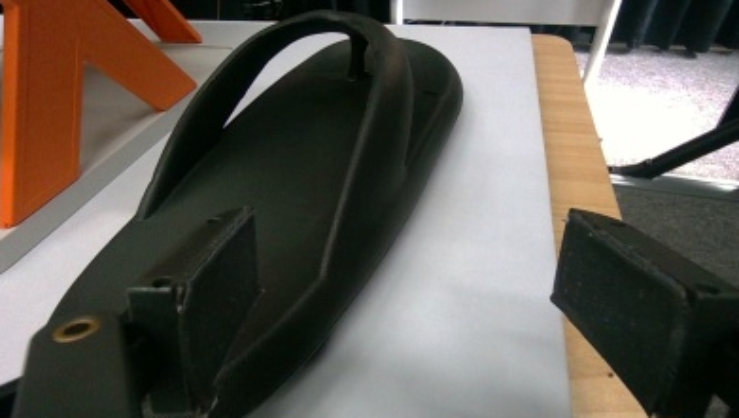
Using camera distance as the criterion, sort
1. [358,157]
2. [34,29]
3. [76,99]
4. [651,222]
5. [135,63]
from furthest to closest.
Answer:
[651,222], [135,63], [76,99], [34,29], [358,157]

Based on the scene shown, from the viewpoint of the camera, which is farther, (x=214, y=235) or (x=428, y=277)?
(x=428, y=277)

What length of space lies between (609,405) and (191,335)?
140 millimetres

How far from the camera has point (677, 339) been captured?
0.066 metres

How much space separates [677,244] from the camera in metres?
0.968

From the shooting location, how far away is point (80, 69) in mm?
195

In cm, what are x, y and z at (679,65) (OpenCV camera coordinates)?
(127.4, -59.1, 169.3)

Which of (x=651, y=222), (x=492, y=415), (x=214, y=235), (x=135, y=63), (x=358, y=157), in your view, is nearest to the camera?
(x=214, y=235)

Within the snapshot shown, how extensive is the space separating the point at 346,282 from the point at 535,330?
69mm

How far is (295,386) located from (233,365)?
3.1 cm

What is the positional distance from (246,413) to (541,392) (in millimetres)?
89

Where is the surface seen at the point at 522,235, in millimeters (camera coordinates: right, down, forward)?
(67, 12, 179)

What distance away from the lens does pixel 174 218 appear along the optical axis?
0.160 m

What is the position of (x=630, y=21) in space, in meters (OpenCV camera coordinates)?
(1.083, -0.778, 1.711)

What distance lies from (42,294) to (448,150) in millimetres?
200

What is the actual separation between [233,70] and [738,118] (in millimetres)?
1225

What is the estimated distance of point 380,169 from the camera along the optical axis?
0.509ft

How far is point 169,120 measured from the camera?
254 millimetres

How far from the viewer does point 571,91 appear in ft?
1.028

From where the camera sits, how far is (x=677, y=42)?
1.755 metres

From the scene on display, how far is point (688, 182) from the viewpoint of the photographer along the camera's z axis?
1071mm

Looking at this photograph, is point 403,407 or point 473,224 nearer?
point 403,407
